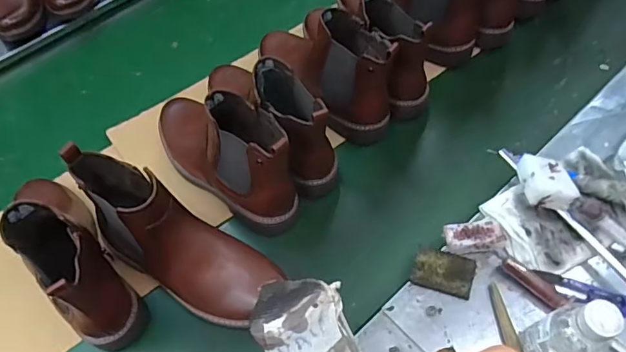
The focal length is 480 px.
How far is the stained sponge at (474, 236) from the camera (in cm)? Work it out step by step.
Opposite edges: (444, 240), (505, 232)
Real span ≈ 7.3 cm
Span in pixels = √((505 - 444)² + (240 - 232)²) = 62 px
Distance = focal length · real span / span in pixels = 480 · 7.3 / 62 = 56.5 cm
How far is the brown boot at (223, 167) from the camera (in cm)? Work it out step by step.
Opposite edges: (162, 107), (297, 211)
Real span ≈ 22.7 cm
Span in pixels = √((297 - 162)² + (211 - 107)²) = 170 px
Distance = focal length · real span / span in pixels = 480 · 22.7 / 170 = 64.1 cm
